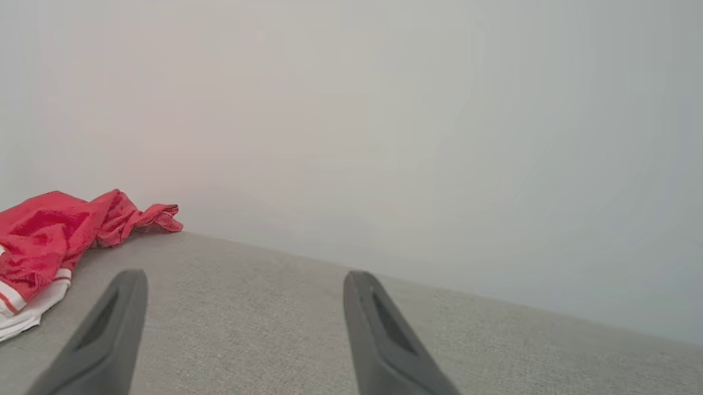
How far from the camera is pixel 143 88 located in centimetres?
64.5

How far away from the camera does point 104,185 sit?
736 mm

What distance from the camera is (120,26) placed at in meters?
0.617

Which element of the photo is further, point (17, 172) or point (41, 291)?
point (17, 172)

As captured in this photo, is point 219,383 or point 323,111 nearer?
point 219,383

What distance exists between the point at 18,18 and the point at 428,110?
0.613 metres

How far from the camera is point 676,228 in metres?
0.526

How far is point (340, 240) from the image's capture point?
2.103ft

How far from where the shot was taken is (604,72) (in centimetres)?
48.9

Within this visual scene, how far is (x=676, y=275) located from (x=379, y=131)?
312 mm

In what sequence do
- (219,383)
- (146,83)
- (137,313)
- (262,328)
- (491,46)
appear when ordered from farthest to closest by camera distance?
(146,83) > (491,46) > (262,328) > (219,383) > (137,313)

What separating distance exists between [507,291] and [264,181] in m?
0.310

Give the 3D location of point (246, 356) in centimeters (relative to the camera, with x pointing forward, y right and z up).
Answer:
(33.6, -7.0, -10.9)

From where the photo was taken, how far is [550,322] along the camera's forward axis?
41.6cm

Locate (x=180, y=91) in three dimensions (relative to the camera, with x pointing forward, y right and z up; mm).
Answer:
(627, -221, 139)

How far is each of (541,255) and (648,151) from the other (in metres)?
0.140

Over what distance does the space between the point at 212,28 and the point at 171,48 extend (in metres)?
0.071

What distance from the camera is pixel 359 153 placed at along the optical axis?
590 mm

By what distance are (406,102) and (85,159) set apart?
51.1 centimetres

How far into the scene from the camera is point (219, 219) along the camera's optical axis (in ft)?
2.263

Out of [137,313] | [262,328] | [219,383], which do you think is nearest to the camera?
[137,313]

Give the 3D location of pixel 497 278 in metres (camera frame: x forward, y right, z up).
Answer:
(0.601, 0.158, -0.090)
